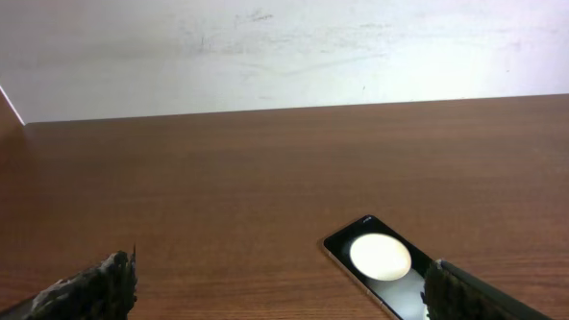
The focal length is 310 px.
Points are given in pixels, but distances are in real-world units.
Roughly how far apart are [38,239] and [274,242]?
0.276m

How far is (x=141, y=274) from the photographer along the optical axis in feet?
1.005

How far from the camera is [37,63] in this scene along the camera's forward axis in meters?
0.589

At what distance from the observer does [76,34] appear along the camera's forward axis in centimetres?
56.0

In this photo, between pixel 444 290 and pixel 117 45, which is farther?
pixel 117 45

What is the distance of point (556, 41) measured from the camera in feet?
1.808

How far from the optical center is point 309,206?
1.233 feet

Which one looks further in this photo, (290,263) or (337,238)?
(337,238)

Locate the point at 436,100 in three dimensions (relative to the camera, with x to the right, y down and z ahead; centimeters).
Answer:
(30.0, -11.7, 61.1)

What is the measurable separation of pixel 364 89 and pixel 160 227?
443 millimetres

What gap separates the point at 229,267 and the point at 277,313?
7.1 centimetres

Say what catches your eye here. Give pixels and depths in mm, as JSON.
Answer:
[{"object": "phone", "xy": [380, 273], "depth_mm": 287}]

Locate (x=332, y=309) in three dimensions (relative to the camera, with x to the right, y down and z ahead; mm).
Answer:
(40, 127, 261)

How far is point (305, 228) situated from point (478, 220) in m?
0.189

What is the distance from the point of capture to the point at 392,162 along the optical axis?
17.39 inches

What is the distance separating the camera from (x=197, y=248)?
33.1 centimetres

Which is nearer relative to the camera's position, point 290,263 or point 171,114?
point 290,263

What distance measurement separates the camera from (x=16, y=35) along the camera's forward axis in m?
0.562
